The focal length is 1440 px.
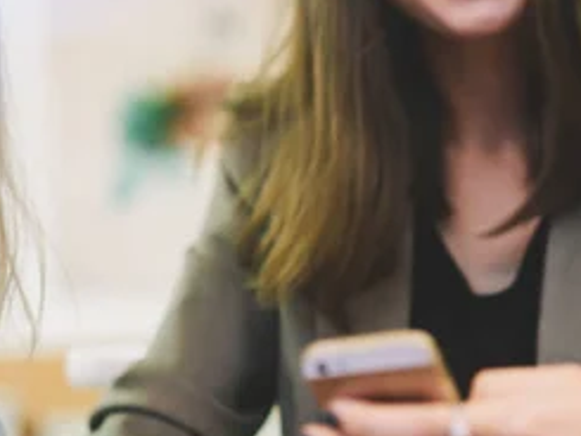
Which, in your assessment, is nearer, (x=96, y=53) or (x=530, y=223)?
(x=530, y=223)

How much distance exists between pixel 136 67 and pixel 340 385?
92 cm

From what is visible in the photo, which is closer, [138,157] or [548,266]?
[548,266]

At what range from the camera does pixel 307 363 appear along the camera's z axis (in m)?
0.59

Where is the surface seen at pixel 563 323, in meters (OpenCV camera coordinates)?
(0.21, 0.08, 1.11)

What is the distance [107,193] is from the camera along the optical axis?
4.49 feet

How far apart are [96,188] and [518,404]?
0.82 metres

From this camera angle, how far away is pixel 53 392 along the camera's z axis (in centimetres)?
129

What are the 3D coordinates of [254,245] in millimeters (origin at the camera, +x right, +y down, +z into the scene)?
(-30, 23, 1251)

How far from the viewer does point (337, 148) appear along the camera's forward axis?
1219mm

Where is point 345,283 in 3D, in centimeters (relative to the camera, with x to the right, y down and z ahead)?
(4, 5, 117)

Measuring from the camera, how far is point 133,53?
4.90ft

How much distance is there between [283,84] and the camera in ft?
4.28

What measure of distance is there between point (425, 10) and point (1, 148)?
1.25 feet

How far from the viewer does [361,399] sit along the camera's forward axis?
0.61m

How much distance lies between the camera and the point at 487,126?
126cm

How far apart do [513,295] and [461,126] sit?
0.59 ft

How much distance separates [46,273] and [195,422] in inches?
6.9

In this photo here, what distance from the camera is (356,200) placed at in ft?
3.91

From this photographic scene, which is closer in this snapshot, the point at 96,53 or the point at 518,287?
the point at 518,287

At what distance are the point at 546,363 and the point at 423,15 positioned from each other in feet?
1.07
